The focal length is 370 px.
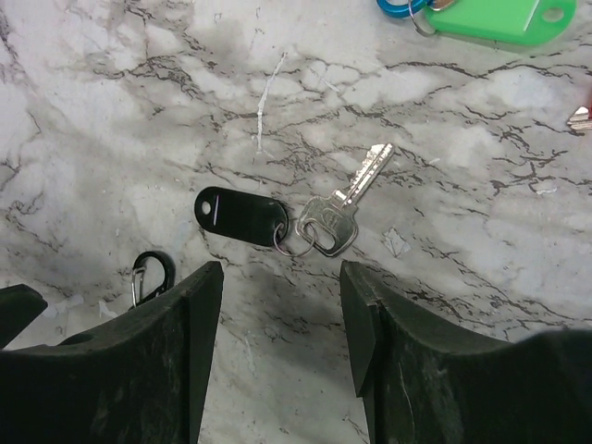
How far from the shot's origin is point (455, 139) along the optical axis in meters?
0.137

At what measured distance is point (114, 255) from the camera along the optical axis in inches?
7.64

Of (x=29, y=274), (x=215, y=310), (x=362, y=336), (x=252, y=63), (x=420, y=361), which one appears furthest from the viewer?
(x=29, y=274)

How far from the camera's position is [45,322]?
21.4 cm

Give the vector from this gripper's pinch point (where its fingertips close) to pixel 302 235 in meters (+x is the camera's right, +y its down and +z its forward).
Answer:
(0.009, -0.013, 0.010)

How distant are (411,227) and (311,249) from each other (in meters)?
0.043

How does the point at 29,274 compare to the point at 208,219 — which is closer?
the point at 208,219

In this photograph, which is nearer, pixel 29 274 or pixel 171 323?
pixel 171 323

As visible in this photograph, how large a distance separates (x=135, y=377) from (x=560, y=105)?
15.3cm

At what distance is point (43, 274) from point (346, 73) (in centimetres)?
20.3

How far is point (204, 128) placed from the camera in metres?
0.172

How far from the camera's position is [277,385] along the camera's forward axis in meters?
0.167

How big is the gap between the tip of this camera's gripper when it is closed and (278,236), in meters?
0.017

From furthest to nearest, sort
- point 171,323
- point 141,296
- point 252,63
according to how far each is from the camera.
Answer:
point 141,296, point 252,63, point 171,323

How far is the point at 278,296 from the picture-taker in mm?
164

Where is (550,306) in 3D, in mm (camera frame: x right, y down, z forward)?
(91, 30, 130)

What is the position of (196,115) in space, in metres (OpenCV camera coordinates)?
(-0.048, -0.052, 0.173)

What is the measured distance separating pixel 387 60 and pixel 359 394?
0.406 ft

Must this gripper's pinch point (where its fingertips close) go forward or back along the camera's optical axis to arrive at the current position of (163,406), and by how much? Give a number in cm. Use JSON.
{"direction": "back", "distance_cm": 6.8}

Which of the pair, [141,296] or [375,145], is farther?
[141,296]

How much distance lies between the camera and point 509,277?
0.134 meters

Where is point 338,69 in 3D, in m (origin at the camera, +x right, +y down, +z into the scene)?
(0.017, -0.064, 0.151)

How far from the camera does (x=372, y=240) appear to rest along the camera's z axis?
14.9 centimetres

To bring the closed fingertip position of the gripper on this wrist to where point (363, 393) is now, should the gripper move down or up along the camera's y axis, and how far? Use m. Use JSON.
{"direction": "down", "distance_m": 0.033}

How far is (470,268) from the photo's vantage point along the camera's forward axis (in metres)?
0.138

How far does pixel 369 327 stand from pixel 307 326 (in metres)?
0.066

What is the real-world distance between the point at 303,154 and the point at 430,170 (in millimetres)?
52
